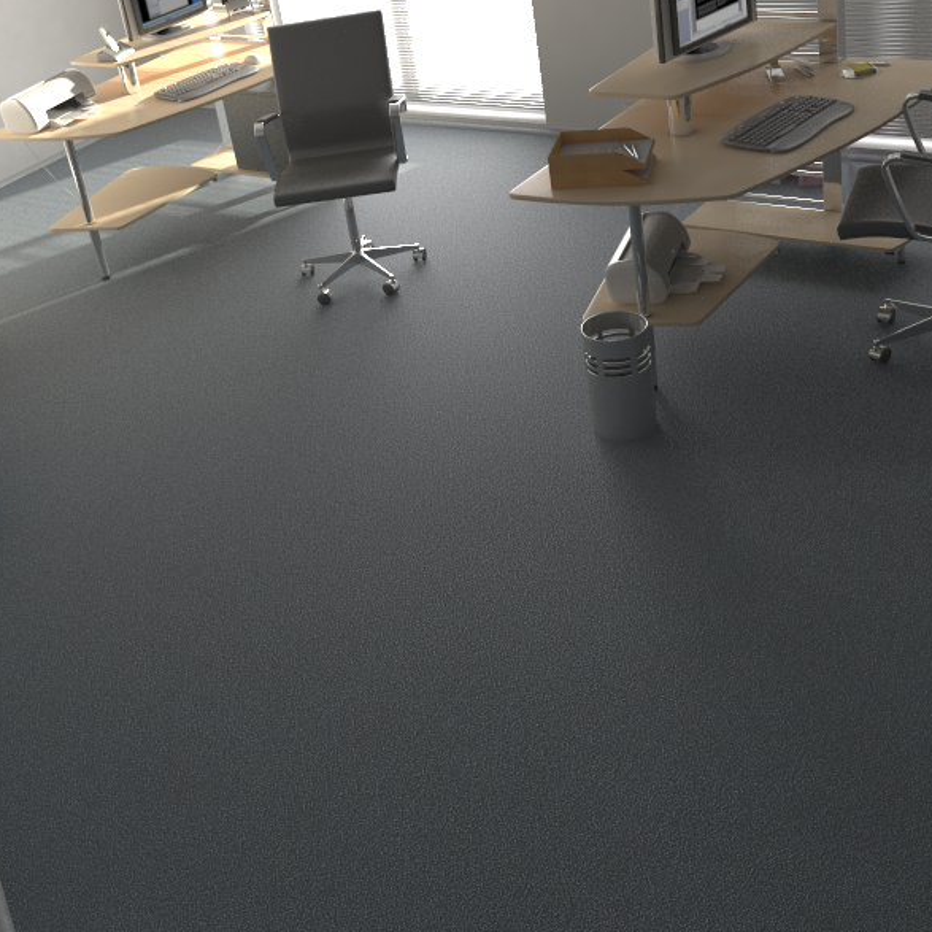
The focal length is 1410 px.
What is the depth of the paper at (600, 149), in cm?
455.7
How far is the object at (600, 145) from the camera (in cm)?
455.0
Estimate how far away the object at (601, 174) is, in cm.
457.5
